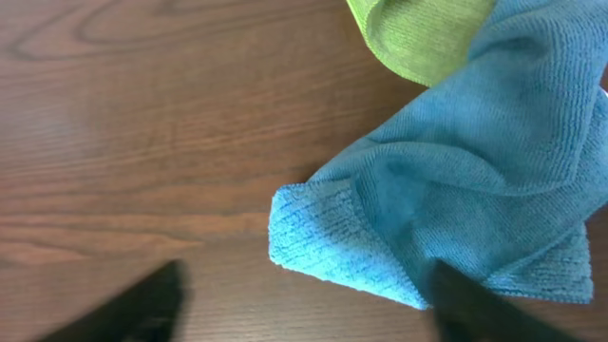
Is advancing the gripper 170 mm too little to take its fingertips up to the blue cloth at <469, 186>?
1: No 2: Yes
1
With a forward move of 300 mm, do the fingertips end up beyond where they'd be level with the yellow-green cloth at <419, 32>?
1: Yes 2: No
1
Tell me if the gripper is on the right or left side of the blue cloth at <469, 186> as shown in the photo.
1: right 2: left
2
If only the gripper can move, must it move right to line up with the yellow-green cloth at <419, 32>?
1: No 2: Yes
2
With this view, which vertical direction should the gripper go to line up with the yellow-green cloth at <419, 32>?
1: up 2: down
1
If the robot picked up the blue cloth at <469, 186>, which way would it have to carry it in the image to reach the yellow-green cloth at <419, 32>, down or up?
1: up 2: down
1
